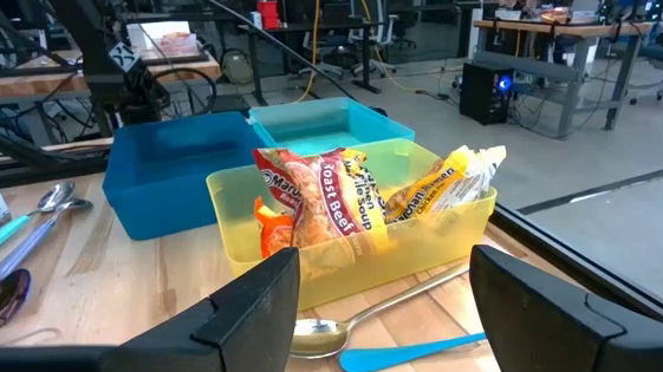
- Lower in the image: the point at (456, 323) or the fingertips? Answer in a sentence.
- The point at (456, 323) is lower in the image.
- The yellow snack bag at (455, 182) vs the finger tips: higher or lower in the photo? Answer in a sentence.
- The yellow snack bag at (455, 182) is higher in the photo.
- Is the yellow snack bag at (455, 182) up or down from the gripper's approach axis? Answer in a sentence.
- In the gripper frame, the vertical direction toward the yellow snack bag at (455, 182) is down.
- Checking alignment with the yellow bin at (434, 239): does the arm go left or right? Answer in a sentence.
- To bring the tool in line with the yellow bin at (434, 239), nudge it right.
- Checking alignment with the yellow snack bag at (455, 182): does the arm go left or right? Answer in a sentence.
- To bring the tool in line with the yellow snack bag at (455, 182), nudge it right.
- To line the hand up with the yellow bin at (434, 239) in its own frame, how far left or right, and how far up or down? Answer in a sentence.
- Aligning the claw with the yellow bin at (434, 239) in the gripper frame takes 5.8 centimeters to the right and 9.7 centimeters down.
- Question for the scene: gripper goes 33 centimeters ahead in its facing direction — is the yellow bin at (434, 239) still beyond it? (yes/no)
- No
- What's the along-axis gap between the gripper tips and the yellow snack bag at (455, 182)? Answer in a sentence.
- Projected onto the approach axis, the distance from the fingertips to the yellow snack bag at (455, 182) comes to 21.9 centimeters.
